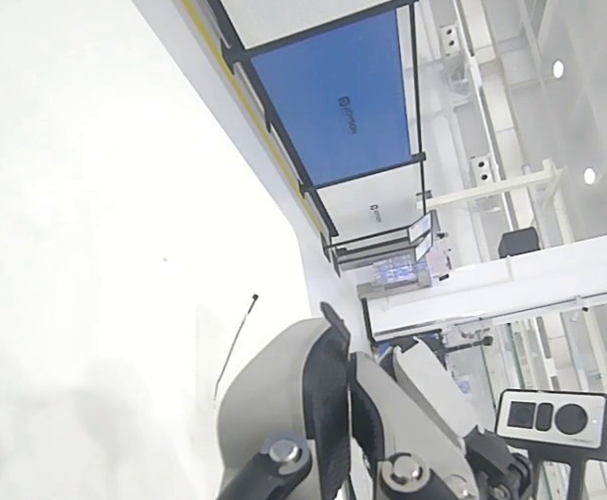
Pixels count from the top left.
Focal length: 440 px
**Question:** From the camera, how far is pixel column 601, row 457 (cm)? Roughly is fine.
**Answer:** 20 centimetres

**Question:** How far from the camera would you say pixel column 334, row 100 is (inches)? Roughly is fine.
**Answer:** 90 inches

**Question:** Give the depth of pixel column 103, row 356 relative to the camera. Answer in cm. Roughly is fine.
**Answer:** 25 centimetres

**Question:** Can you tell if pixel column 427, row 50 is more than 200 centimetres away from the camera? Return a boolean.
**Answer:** True

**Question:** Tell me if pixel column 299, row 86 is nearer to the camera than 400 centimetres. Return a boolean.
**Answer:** True

